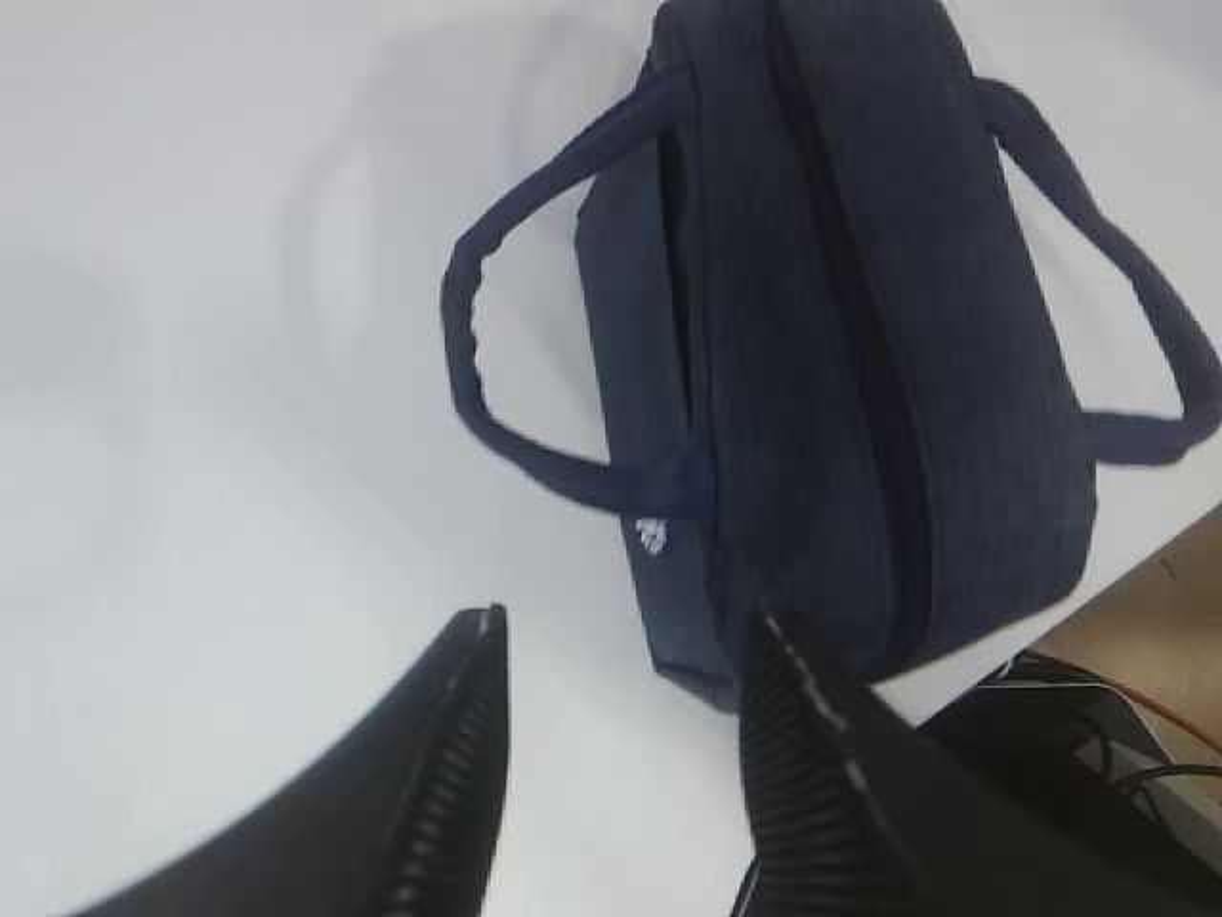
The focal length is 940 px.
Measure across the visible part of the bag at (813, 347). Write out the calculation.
Physical size: about 18.8 cm
Edges: (622, 101), (1022, 615)
Apparent size = sqrt((1022 - 622)^2 + (615 - 101)^2) = 651 px
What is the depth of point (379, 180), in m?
0.472
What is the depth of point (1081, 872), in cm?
6.6
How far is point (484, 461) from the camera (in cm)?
44.6
